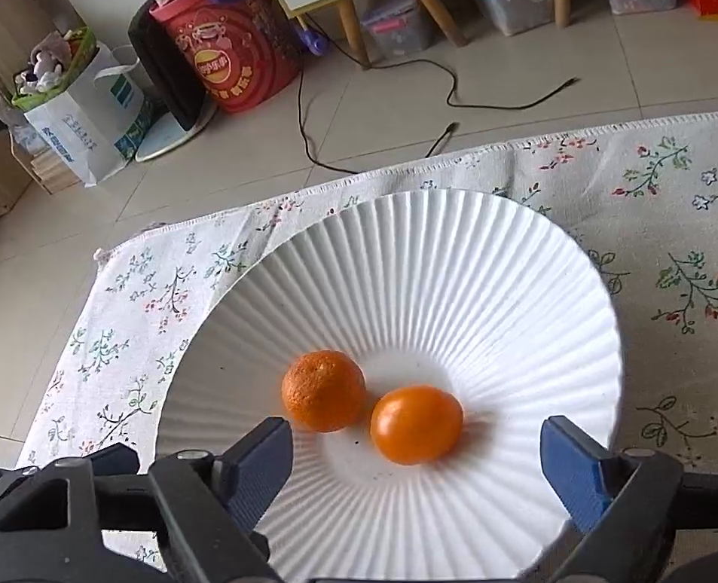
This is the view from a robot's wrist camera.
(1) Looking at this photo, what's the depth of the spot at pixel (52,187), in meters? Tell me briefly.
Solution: The camera is separated from the spot at pixel (52,187) by 1.671 meters.
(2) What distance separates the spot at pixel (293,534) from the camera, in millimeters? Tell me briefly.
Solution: The spot at pixel (293,534) has a depth from the camera of 211 millimeters.
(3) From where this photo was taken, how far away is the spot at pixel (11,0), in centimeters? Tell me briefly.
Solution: The estimated depth of the spot at pixel (11,0) from the camera is 129.1 centimeters.
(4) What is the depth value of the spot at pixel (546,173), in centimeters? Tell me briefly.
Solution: The camera sees the spot at pixel (546,173) at a depth of 29.4 centimeters.
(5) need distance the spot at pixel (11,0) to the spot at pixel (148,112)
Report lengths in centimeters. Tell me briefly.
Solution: Between the spot at pixel (11,0) and the spot at pixel (148,112), the distance is 61.3 centimeters.
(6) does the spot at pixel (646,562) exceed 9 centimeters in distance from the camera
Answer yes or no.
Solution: no
